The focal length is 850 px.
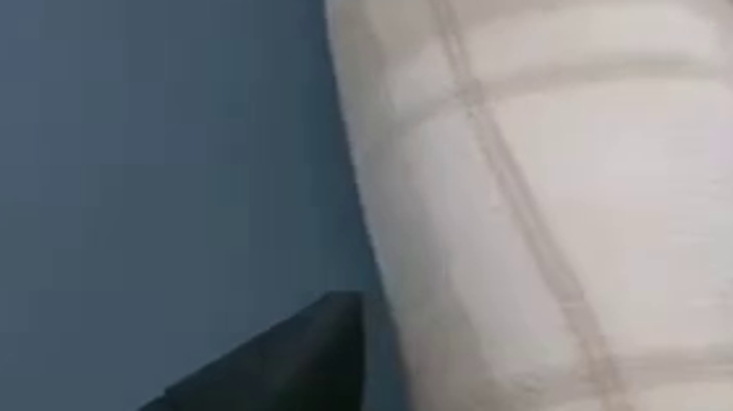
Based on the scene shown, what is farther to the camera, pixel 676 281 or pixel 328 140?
pixel 328 140

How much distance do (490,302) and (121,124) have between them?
86 mm

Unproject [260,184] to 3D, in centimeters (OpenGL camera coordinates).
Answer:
(-1.8, 0.4, -15.1)

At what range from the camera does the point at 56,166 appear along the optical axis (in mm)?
155

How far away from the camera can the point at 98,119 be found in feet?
0.52

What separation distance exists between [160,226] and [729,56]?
9.4 cm

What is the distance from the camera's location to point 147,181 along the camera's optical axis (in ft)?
0.50

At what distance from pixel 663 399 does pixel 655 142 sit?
32 millimetres

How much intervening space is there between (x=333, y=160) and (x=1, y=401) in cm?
6.3

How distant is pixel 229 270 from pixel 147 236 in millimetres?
15

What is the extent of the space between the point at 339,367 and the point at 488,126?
0.04 meters

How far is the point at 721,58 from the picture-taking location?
0.11 meters

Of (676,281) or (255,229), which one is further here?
(255,229)

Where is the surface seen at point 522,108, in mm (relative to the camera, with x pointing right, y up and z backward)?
(20, 12, -107)

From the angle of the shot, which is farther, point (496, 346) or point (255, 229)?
point (255, 229)

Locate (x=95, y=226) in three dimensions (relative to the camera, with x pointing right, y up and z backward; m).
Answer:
(-0.044, -0.003, -0.148)

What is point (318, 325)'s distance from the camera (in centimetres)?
9.4

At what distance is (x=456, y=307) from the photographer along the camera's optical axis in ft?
0.34

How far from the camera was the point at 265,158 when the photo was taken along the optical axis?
15.4 centimetres

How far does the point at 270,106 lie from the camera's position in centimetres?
16.0

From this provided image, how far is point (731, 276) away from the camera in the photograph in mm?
98
